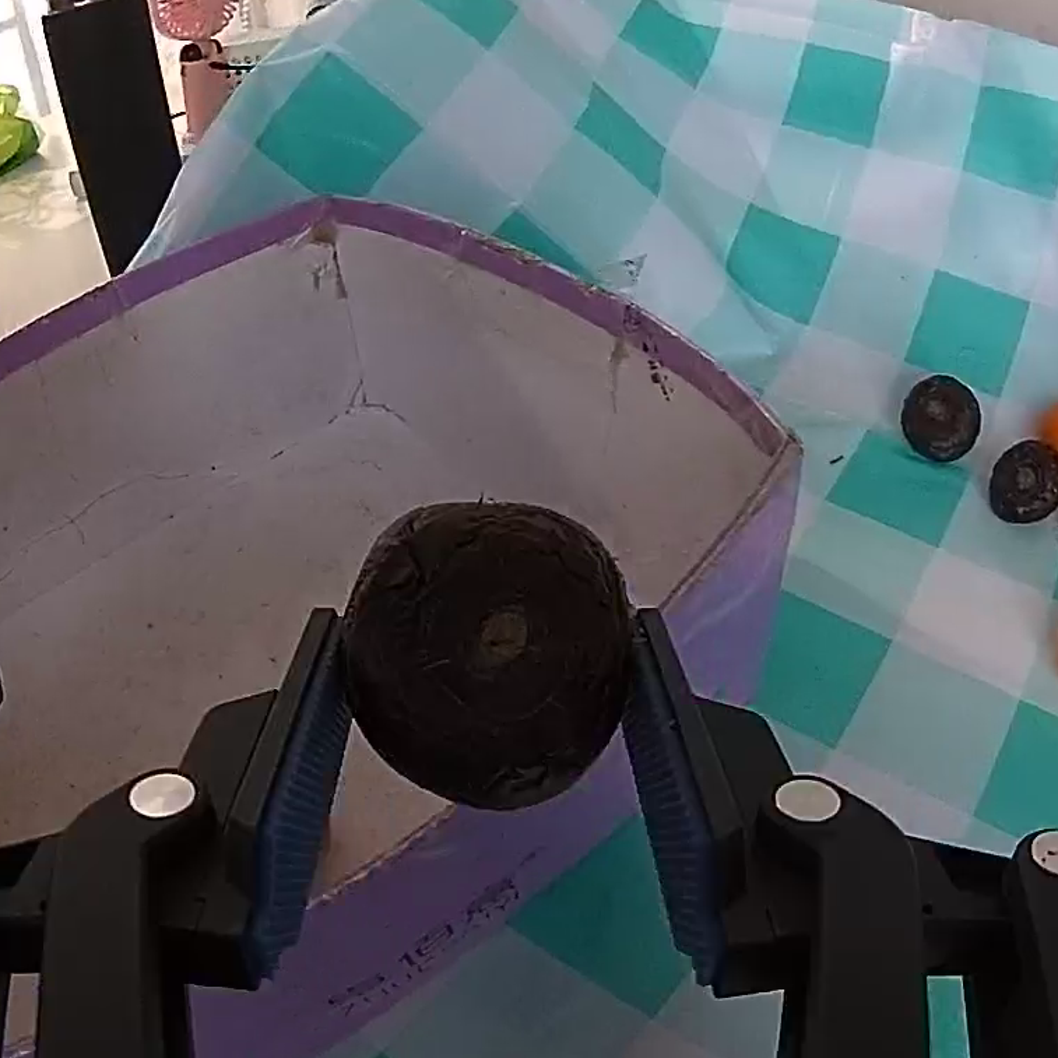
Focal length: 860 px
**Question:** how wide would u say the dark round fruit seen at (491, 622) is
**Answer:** 0.036 metres.

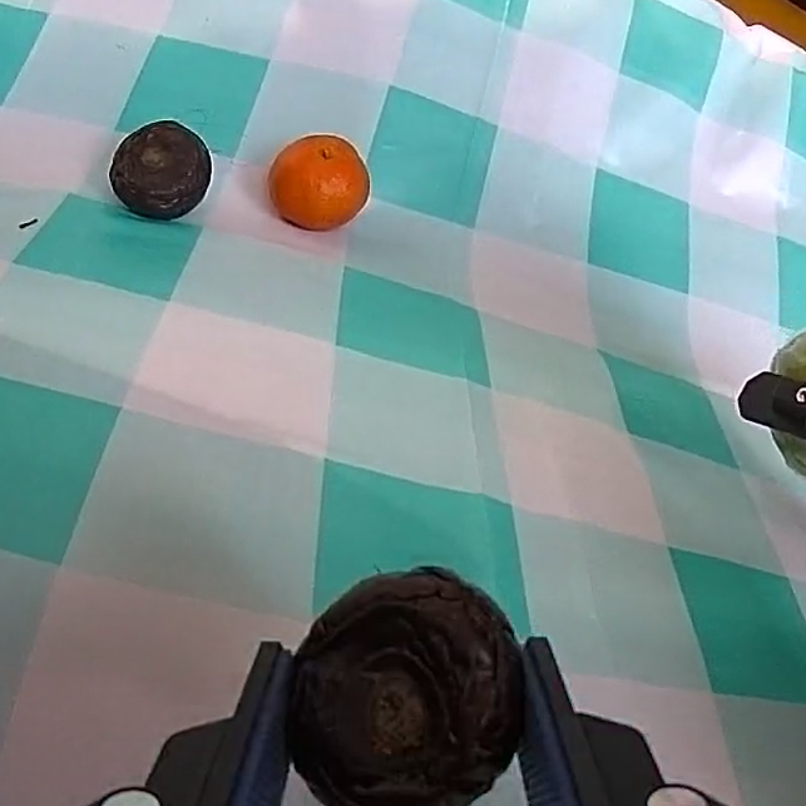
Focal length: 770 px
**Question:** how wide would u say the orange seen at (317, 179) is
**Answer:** 0.041 metres.

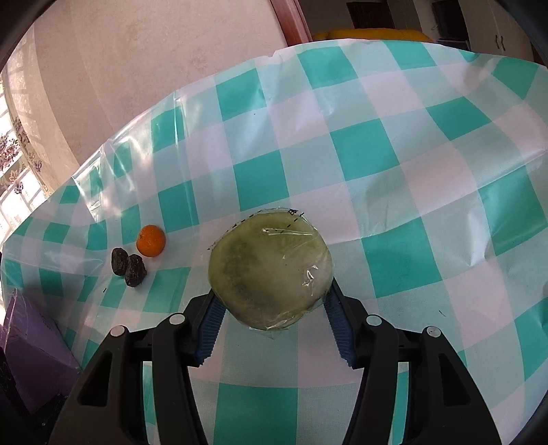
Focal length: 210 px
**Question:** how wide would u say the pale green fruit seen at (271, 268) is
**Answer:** 0.059 metres.

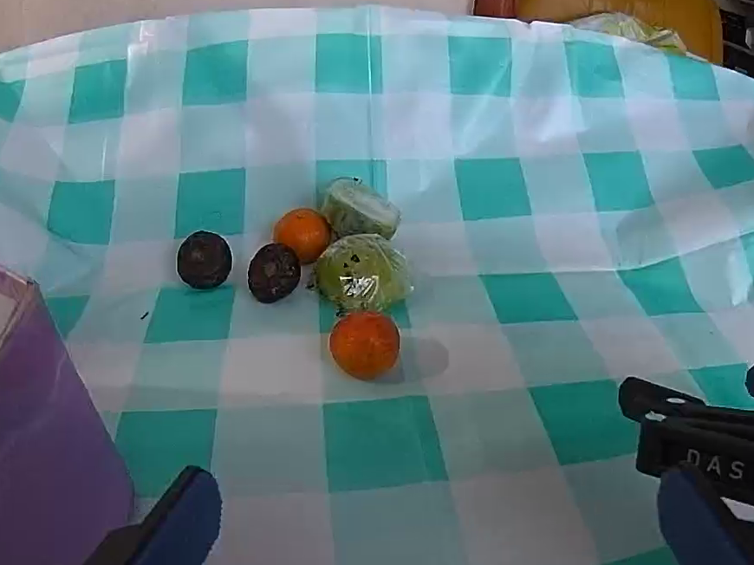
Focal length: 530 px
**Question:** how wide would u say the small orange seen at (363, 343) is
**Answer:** 0.037 metres.

